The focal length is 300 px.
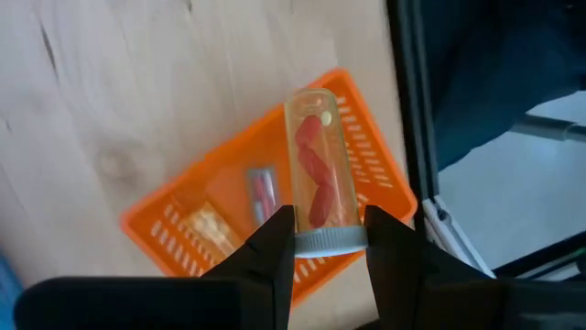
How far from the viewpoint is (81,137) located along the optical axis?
19.3cm

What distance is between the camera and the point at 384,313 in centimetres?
7.9

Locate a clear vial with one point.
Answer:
[320, 174]

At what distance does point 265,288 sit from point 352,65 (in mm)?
228

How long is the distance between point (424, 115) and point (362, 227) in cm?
22.0

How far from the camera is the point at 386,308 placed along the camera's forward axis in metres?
0.077

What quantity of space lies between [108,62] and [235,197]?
4.93 inches

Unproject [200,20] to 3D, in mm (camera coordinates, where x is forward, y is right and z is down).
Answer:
(205, -66, -103)

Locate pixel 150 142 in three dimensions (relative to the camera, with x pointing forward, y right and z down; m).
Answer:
(0.207, -0.102, -0.018)

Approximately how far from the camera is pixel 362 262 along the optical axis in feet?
0.926

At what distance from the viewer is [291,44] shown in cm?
22.8

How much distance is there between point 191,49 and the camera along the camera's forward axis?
20.6cm

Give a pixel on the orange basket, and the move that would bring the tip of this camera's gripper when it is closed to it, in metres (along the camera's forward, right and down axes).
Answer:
[367, 160], offset (0.113, 0.044, -0.024)

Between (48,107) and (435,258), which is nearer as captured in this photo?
(435,258)

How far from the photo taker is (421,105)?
273mm

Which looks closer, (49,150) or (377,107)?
(49,150)

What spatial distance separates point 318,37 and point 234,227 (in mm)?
165

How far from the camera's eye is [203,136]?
217mm

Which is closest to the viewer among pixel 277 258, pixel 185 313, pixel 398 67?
pixel 185 313
